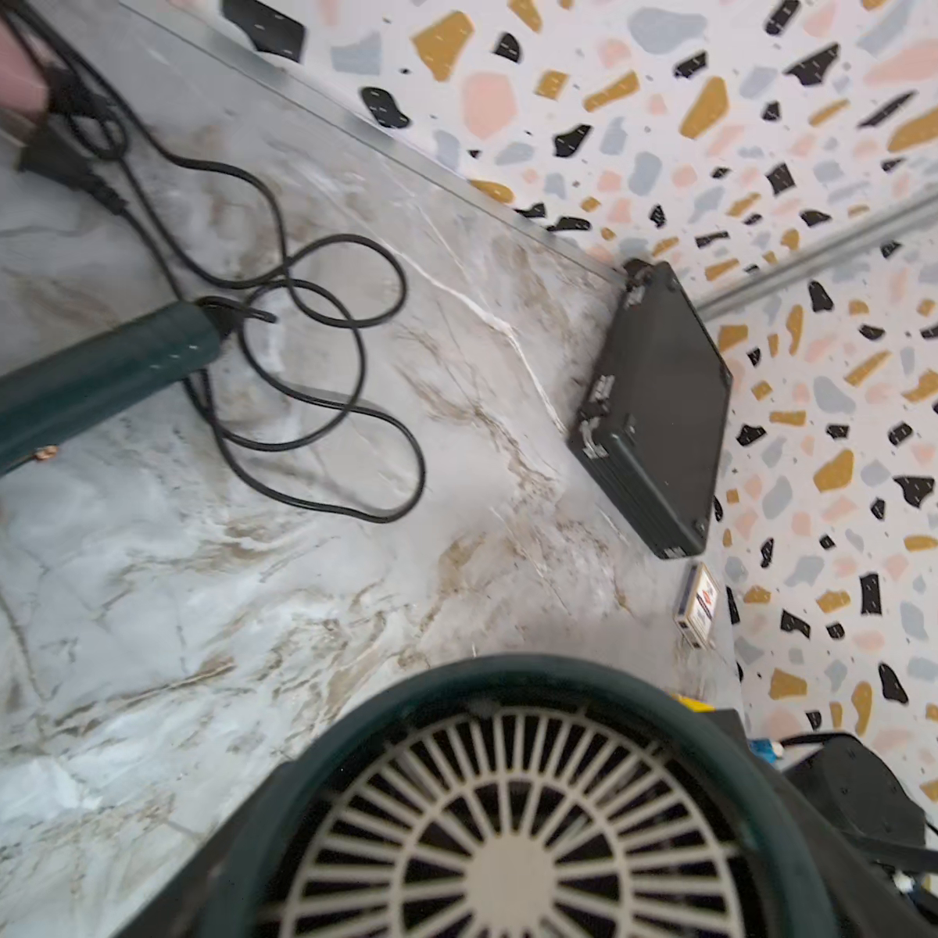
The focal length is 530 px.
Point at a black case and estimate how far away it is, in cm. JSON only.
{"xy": [649, 424], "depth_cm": 56.3}
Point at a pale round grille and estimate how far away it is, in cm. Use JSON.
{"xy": [518, 825], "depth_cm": 7.0}
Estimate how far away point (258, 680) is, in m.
0.308
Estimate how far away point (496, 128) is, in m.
0.491
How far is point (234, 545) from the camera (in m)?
0.311
